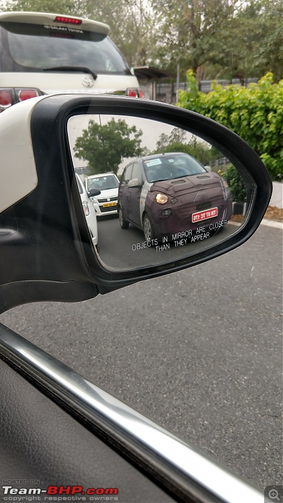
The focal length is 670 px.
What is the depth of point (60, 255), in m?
0.58
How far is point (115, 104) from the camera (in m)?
0.59
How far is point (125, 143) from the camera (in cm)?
59.3
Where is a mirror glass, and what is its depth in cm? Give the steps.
Position in the image: (153, 190)
Opposite edges: (70, 149), (238, 230)
Apparent span = √((238 − 70)² + (230 − 149)²) = 187 px
Real span ≈ 17.0 cm
Distance = focal length × real span / apparent span = 670 × 17.0 / 187 = 60.9 cm
